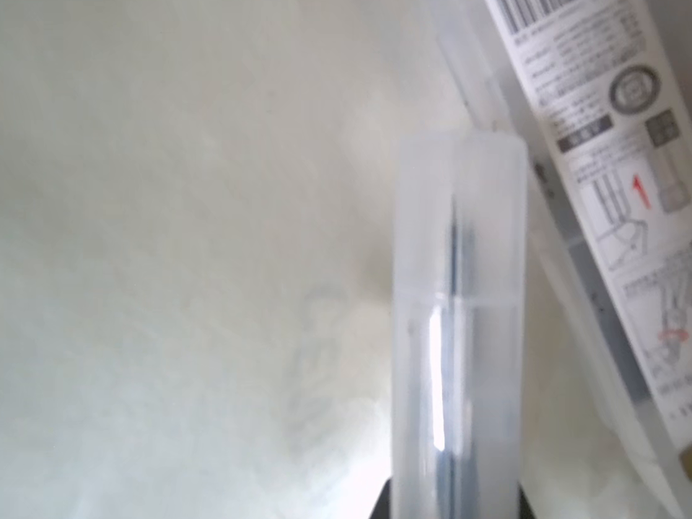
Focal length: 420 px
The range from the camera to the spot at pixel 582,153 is 8 centimetres.
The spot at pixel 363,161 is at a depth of 12 centimetres.
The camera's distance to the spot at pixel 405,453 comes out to 9 centimetres.
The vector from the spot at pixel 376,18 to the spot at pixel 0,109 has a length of 12 centimetres.
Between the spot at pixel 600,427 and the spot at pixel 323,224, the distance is 10 centimetres.
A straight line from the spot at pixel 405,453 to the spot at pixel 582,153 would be 7 centimetres long.
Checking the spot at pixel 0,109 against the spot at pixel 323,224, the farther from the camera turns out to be the spot at pixel 0,109.
